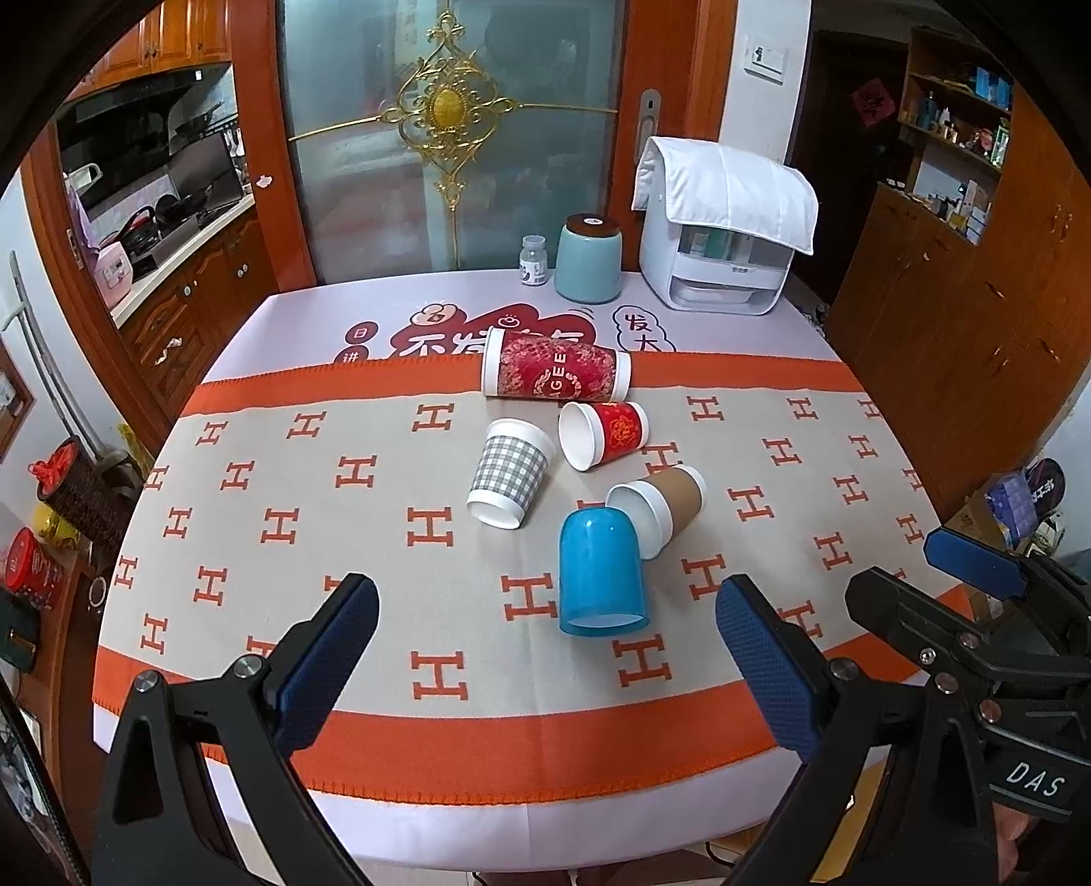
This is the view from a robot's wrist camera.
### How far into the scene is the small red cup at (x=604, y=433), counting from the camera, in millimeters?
408 millimeters

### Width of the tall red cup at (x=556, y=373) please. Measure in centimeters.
7.2 centimeters

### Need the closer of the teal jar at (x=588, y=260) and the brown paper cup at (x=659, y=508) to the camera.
the brown paper cup

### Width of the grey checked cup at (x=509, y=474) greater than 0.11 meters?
no

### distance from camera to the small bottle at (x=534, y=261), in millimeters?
669 millimeters

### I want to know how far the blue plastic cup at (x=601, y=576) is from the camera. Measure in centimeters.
31.5 centimeters

